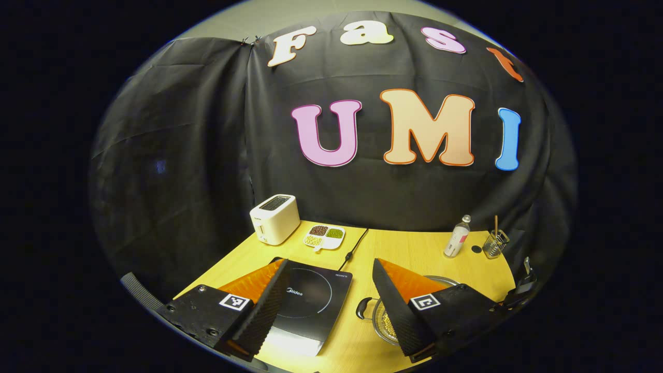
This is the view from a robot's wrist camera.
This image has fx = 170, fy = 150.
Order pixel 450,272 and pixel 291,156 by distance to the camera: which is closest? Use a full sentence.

The nearer to the camera, of pixel 450,272 and pixel 291,156, is pixel 450,272.

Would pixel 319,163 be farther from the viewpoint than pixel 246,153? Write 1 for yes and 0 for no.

0

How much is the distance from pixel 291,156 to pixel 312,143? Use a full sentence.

Between pixel 291,156 and pixel 312,143, the distance is 12.0 cm.

